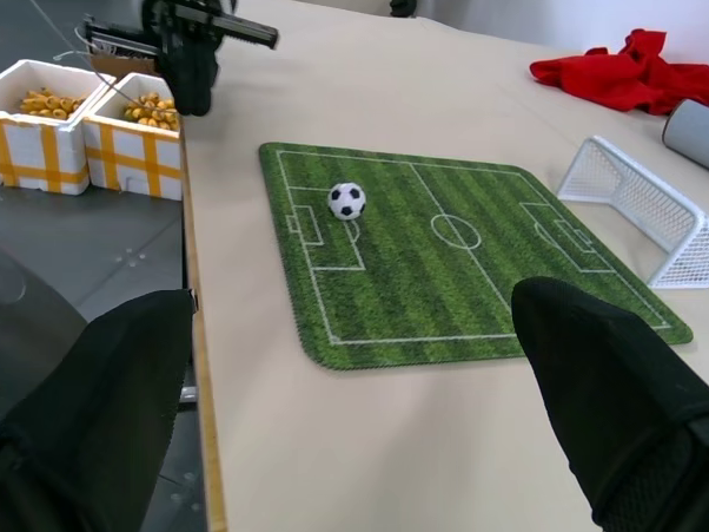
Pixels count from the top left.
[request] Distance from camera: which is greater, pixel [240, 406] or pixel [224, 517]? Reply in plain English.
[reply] My answer is pixel [240, 406].
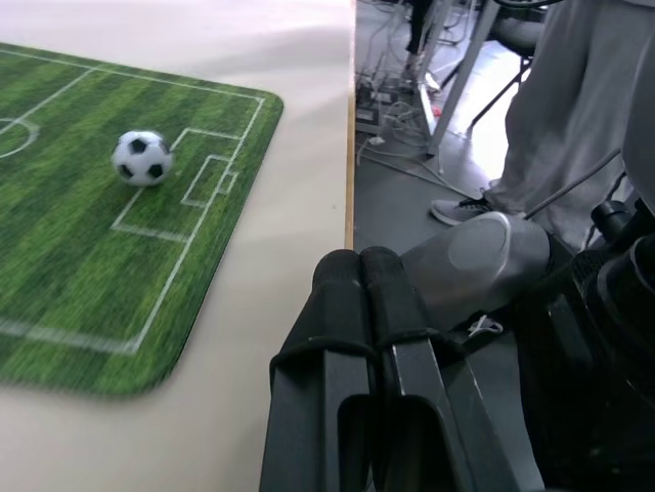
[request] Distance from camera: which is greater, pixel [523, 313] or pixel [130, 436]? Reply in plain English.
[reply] My answer is pixel [523, 313].
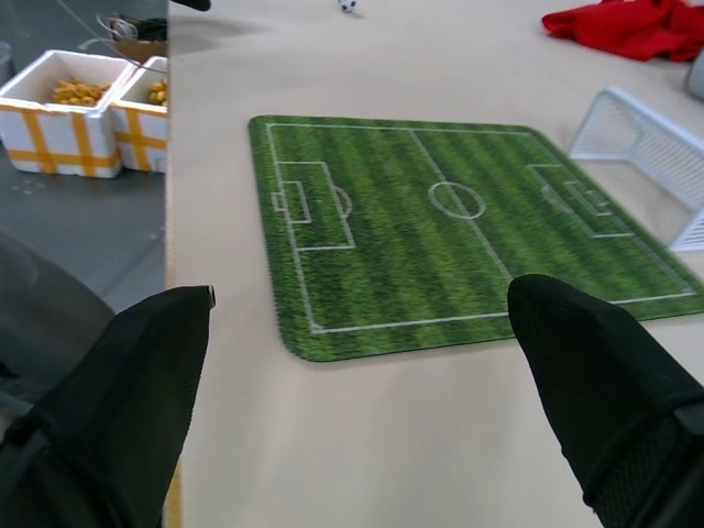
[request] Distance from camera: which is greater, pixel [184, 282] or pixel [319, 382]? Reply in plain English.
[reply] My answer is pixel [184, 282].
